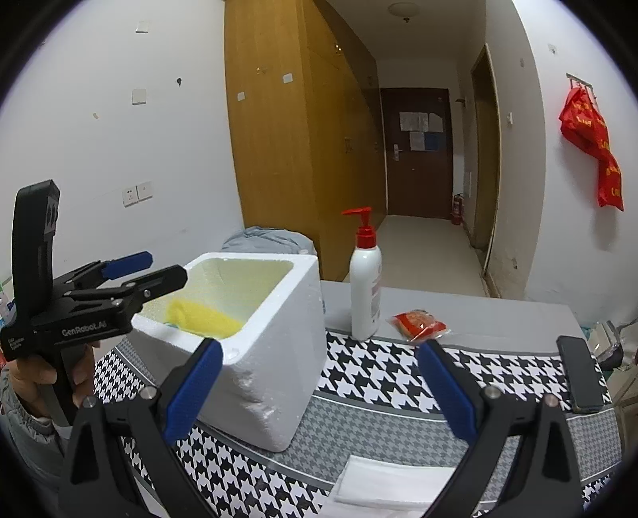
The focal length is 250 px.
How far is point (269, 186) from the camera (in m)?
1.489
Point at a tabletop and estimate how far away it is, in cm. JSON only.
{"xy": [499, 314], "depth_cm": 36.4}
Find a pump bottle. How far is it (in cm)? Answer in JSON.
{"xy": [364, 291], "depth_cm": 33.0}
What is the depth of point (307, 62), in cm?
106.2
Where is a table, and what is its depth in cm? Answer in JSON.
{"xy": [398, 414], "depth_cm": 24.6}
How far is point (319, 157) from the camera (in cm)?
139.4
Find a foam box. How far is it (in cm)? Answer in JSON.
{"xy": [255, 342], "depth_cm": 15.9}
